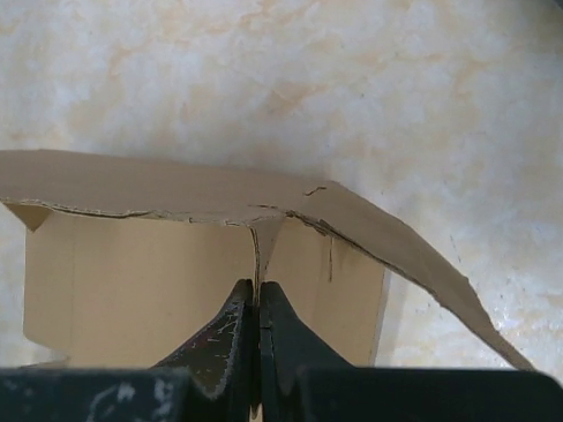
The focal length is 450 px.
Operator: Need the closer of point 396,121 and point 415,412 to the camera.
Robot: point 415,412
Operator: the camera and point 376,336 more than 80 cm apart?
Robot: No.
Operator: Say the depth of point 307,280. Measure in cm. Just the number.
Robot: 39.7
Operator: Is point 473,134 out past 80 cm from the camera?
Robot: No.
